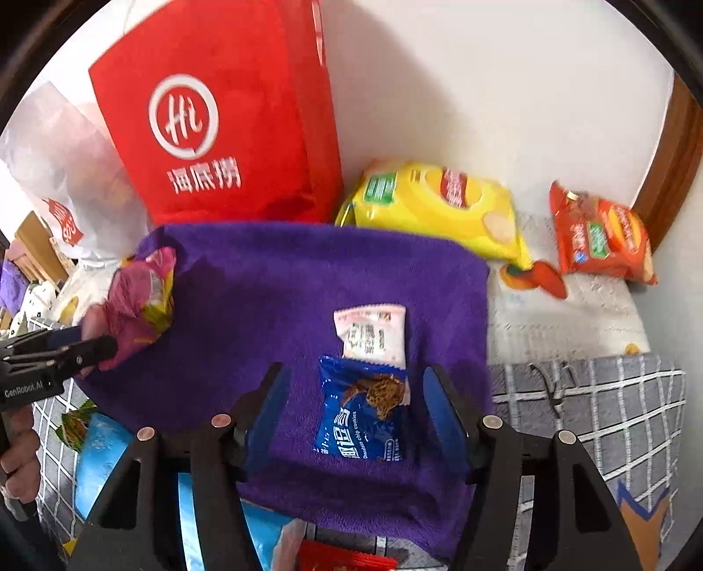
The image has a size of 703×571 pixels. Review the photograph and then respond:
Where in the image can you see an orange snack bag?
(602, 237)

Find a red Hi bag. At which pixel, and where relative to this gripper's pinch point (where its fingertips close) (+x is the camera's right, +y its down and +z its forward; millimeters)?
(220, 123), offset (-108, -174, 31)

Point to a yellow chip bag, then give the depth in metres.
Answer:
(440,207), 0.226 metres

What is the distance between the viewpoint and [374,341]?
17.1cm

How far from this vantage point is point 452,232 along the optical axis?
21.9cm

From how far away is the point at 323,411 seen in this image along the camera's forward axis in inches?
6.23

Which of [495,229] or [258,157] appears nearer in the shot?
[258,157]

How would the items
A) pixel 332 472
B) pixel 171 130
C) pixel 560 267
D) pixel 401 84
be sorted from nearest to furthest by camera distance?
pixel 332 472
pixel 171 130
pixel 401 84
pixel 560 267

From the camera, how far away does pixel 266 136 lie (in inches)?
6.65

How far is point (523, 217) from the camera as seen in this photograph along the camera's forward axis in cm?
28.7

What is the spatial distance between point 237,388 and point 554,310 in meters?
0.273

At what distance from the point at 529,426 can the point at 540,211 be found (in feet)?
0.939

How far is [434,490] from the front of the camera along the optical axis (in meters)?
0.106

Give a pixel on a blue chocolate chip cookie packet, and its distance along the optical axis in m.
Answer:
(365, 413), 0.139 m

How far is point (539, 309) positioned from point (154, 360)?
0.342 meters

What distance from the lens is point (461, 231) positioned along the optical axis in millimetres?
219

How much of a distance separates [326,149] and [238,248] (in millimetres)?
128

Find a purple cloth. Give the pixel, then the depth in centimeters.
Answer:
[308,281], 22.4 centimeters

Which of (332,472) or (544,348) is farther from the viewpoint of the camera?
(544,348)

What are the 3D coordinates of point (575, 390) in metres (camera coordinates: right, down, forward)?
(0.166, 0.070, 0.146)

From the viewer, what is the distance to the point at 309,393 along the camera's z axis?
0.548 ft

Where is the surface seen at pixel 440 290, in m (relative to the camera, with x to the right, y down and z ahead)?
(0.060, -0.005, 0.188)
